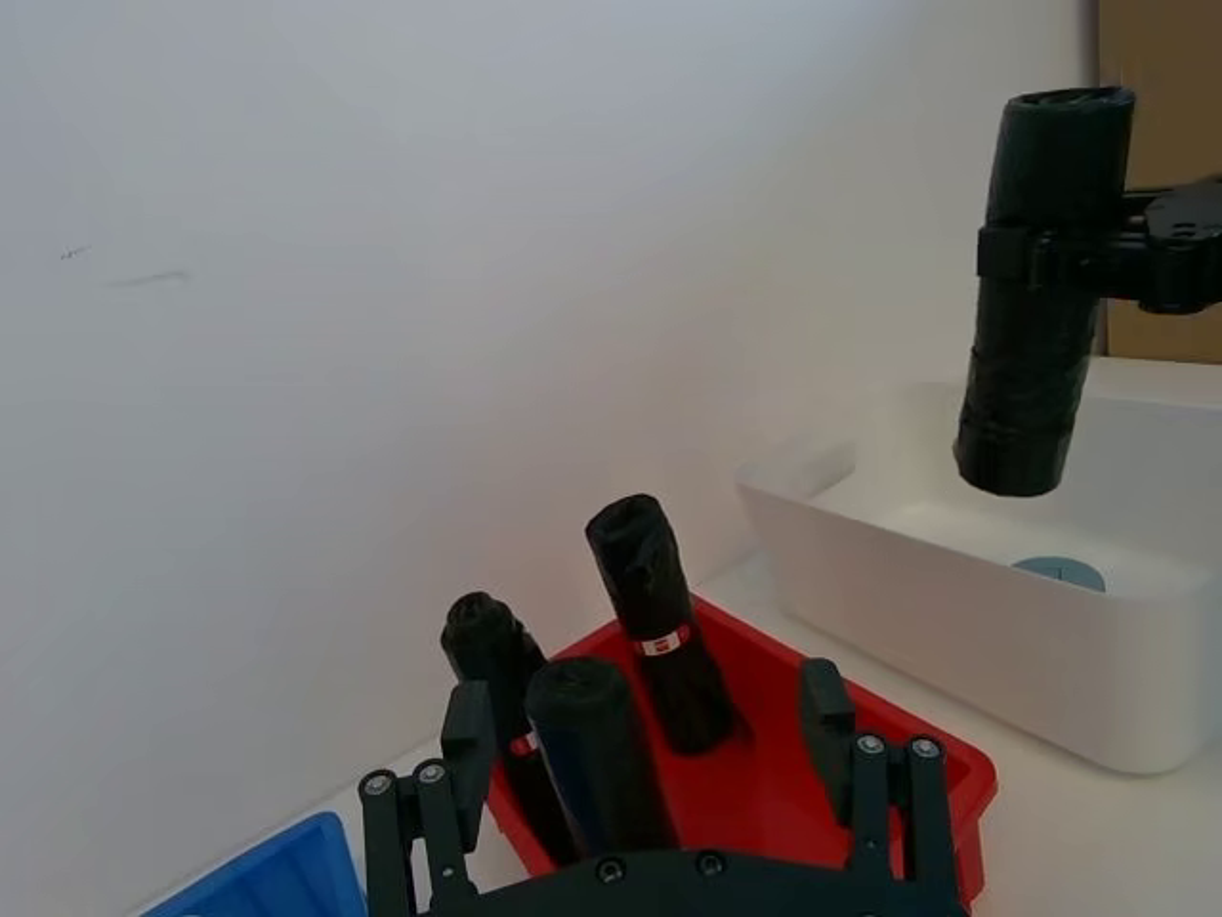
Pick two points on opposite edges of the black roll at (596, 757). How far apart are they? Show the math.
Actual size ≈ 3.8 cm
Edges: (549, 772), (646, 743)
Size in pixels = √((646 − 549)² + (772 − 743)²) = 101 px
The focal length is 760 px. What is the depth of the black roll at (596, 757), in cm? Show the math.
Distance = focal length × actual size ÷ size in pixels = 760 × 3.8 ÷ 101 = 28.6 cm
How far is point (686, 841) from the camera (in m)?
0.404
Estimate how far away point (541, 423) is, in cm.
54.0
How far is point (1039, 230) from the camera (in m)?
0.275
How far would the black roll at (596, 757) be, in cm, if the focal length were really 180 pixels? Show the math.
Distance = focal length × actual size ÷ size in pixels = 180 × 3.8 ÷ 101 = 6.8 cm
